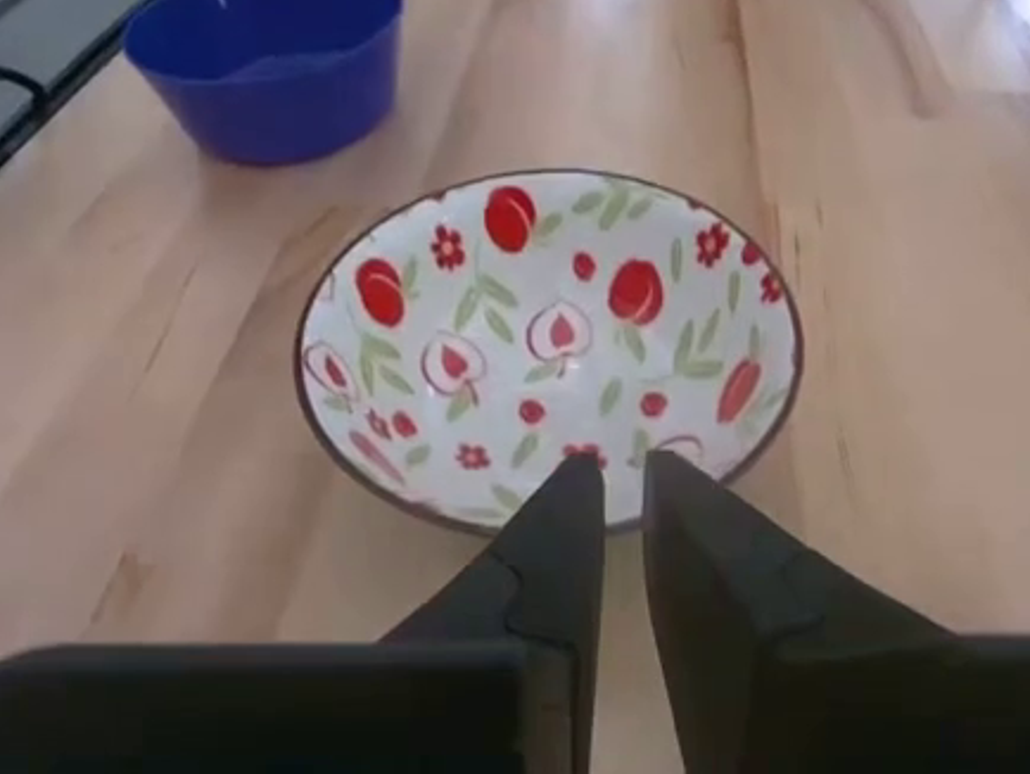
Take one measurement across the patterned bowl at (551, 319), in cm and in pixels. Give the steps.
Actual size ≈ 11.7 cm
Opposite edges: (297, 355), (800, 345)
Apparent size = √((800 − 297)² + (355 − 345)²) = 503 px
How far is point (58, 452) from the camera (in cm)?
23.4
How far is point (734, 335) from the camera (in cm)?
20.2
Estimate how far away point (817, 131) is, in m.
0.34
